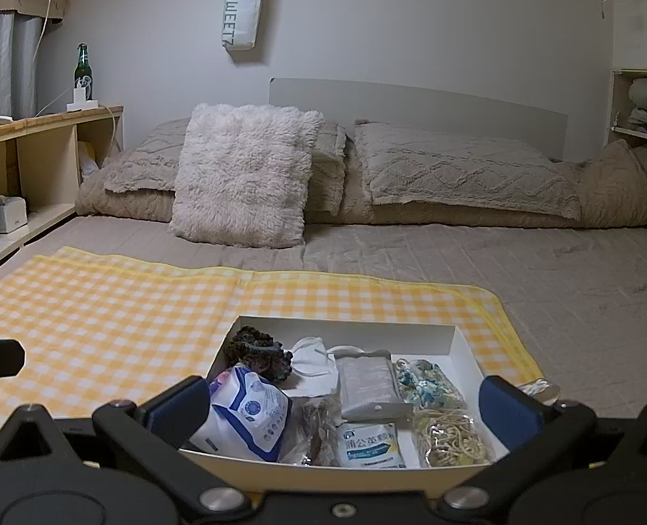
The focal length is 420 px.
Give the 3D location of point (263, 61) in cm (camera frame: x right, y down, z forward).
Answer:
(-21.6, -69.6, 132.0)

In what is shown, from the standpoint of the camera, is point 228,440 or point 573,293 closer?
point 228,440

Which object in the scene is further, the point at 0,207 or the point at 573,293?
the point at 0,207

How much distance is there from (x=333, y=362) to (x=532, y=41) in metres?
1.45

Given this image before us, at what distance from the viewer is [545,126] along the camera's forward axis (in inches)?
55.83

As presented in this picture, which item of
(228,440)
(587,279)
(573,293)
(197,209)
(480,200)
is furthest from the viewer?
(480,200)

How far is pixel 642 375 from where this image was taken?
0.49 metres

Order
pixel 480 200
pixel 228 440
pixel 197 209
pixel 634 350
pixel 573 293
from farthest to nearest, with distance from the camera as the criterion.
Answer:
pixel 480 200 → pixel 197 209 → pixel 573 293 → pixel 634 350 → pixel 228 440

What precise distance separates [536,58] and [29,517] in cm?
174.2

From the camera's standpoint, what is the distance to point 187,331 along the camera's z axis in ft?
2.08

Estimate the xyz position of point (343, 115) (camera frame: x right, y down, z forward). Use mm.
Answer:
(67, -516, 1405)

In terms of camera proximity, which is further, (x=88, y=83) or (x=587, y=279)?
(x=88, y=83)

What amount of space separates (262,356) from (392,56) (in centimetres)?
122.0

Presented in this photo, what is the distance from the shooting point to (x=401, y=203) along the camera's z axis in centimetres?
112.5

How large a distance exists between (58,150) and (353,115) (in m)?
0.99

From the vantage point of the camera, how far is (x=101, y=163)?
137.0 centimetres

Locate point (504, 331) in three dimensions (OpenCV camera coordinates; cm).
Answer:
(30.1, 11.5, 64.4)

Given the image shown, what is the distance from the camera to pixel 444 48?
1.31 metres

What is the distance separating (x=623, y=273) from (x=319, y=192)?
83.8 cm

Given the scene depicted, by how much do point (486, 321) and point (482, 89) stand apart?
1062 millimetres

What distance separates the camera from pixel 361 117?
140.7 cm

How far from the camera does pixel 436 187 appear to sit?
1.13 meters

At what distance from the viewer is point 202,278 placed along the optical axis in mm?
800
